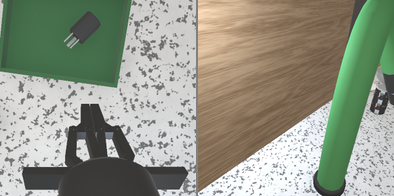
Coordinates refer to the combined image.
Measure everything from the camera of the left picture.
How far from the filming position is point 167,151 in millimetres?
318

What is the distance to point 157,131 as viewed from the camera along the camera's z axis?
0.31 meters

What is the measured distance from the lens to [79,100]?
0.28m

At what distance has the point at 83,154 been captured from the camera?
295 millimetres

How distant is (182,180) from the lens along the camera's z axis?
0.14 meters

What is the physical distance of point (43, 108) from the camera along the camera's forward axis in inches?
10.67

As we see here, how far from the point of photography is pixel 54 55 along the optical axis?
25.7cm

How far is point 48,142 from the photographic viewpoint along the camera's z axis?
0.28 m
